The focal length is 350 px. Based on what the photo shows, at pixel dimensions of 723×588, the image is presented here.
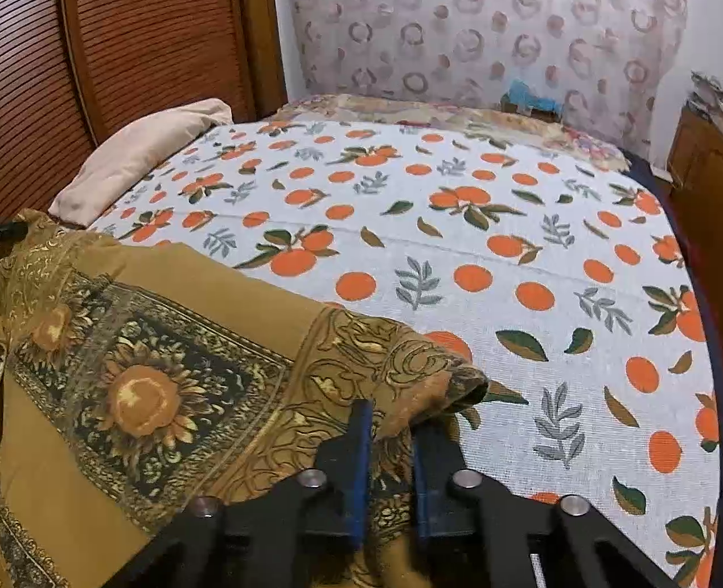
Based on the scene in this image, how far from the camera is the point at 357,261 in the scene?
20.4cm

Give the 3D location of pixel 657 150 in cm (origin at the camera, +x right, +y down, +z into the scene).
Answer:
(168.0, -89.7, 140.0)

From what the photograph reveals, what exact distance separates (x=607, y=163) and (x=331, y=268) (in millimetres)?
1177

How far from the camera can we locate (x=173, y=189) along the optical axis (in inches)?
12.85

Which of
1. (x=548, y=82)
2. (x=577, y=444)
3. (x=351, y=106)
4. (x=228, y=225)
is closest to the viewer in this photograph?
(x=577, y=444)

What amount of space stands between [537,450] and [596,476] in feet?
0.095

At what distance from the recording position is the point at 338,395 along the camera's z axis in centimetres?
13.1

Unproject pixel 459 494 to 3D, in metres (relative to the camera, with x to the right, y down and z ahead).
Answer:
(0.022, 0.045, 0.069)

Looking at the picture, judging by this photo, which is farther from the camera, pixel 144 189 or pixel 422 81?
pixel 422 81

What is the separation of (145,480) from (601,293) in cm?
24.6

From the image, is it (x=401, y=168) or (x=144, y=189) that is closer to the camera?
(x=401, y=168)

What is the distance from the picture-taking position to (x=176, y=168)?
37.1cm

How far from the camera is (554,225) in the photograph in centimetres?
21.5

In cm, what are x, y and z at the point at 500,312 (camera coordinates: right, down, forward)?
(6.9, 0.8, 16.8)

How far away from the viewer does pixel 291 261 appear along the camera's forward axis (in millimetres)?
211

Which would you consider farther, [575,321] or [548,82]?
[548,82]

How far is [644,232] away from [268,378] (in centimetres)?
27.6

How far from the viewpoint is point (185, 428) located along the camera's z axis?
0.418 ft

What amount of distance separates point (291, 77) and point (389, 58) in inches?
26.96

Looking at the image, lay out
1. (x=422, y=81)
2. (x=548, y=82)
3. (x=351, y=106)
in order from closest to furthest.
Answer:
(x=351, y=106)
(x=548, y=82)
(x=422, y=81)

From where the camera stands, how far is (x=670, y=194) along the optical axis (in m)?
1.387

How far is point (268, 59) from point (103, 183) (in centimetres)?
122.4

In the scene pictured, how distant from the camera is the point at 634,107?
4.348ft
